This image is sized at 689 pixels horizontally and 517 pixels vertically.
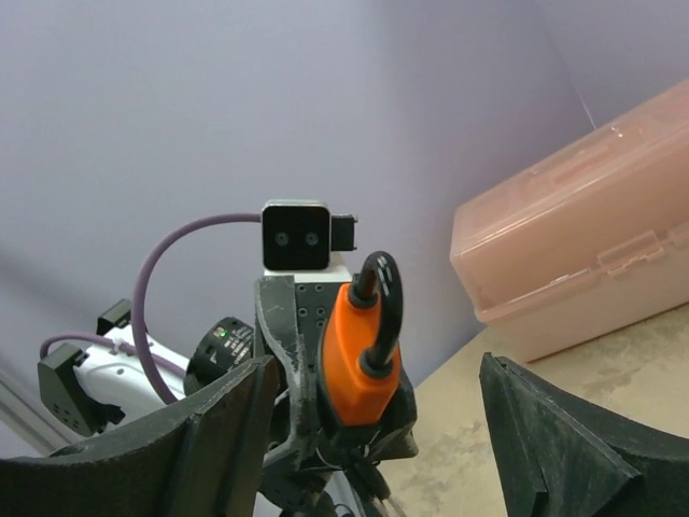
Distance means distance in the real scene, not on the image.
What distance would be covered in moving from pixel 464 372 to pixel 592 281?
274mm

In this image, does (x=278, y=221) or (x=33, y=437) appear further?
(x=33, y=437)

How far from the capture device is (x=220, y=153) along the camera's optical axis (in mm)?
724

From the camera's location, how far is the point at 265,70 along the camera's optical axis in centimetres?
72.1

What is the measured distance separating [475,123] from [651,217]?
365mm

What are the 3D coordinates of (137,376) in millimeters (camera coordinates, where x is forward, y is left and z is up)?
(403, 172, -99)

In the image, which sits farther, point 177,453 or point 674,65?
point 674,65

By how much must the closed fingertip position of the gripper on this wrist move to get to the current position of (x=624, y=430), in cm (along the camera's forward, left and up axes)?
(-7.6, -3.5, 0.0)

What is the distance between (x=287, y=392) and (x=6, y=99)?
0.681m

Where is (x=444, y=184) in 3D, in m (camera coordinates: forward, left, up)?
(0.804, -0.174, 0.128)

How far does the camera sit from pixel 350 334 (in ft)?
0.491

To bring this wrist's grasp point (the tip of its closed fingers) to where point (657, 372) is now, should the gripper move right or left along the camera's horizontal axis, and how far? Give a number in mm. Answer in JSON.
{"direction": "right", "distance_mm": 354}

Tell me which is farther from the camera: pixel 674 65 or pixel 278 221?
pixel 674 65

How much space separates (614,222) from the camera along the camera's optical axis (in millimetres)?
533

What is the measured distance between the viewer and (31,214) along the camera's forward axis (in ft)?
2.248

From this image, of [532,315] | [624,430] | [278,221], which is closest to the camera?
[624,430]

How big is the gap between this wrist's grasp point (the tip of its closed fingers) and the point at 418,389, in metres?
0.688

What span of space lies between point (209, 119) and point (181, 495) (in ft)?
2.308

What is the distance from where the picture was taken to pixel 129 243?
715 millimetres

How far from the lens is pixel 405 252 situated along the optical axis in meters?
0.806

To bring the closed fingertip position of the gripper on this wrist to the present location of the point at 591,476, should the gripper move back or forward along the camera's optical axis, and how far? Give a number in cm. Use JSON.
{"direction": "back", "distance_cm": 8.2}

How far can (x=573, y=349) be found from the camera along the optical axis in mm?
630

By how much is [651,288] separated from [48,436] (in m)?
0.868

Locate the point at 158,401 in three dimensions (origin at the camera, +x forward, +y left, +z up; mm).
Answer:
(392, 151, -116)

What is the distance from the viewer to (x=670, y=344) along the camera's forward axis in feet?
1.739

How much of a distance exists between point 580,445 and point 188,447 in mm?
64

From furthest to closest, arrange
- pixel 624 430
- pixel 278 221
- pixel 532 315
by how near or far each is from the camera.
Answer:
pixel 532 315 → pixel 278 221 → pixel 624 430
